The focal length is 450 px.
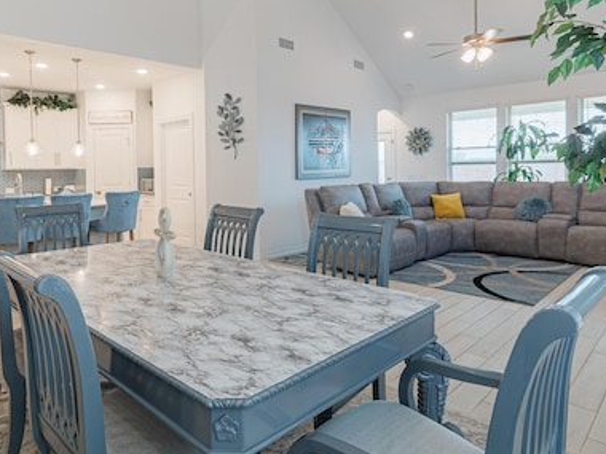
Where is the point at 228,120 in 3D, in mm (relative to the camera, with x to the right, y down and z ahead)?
(-986, -1406, 5680)

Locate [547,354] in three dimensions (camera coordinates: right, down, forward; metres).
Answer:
(0.44, 0.23, 0.90)

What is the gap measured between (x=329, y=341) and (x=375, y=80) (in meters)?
7.71

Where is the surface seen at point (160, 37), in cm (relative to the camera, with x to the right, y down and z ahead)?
(-170, -225, 497)

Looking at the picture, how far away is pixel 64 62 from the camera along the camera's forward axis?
497cm

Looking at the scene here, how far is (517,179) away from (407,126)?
8.12 feet

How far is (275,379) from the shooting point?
105cm

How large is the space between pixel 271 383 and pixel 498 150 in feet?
26.8

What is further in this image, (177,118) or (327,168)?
(327,168)

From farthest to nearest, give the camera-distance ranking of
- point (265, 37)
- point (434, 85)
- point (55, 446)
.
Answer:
point (434, 85) > point (265, 37) > point (55, 446)

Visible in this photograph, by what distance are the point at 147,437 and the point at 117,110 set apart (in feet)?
21.8

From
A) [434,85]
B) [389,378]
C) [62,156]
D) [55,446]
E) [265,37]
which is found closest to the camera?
[55,446]

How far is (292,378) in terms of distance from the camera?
3.51 ft

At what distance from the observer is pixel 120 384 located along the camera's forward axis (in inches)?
48.8

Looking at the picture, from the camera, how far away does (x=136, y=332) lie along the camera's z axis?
130 centimetres

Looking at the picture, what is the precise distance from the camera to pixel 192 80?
18.5ft

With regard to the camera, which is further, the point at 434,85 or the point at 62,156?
the point at 434,85

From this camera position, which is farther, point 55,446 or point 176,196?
point 176,196

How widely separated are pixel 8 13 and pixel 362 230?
3919mm

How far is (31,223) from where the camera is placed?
2.66 m

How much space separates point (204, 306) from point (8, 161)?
6471mm

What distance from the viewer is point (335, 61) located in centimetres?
714

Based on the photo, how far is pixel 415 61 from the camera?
7905 mm
